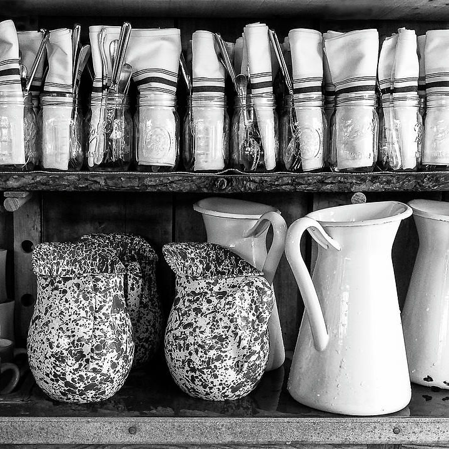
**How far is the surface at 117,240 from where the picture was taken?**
1.49 meters or so.

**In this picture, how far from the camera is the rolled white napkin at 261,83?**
It's 1.40 meters away.

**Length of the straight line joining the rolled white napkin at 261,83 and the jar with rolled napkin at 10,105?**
The distance is about 0.41 meters.

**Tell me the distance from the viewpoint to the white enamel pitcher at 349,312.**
It's about 1.34 meters away.

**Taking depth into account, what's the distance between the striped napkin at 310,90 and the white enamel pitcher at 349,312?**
Approximately 0.37 meters.

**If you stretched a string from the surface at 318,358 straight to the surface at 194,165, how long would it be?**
Roughly 0.37 meters in a straight line.

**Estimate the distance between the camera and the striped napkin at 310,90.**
Approximately 1.41 meters.

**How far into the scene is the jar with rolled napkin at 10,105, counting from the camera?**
Roughly 1.39 meters.

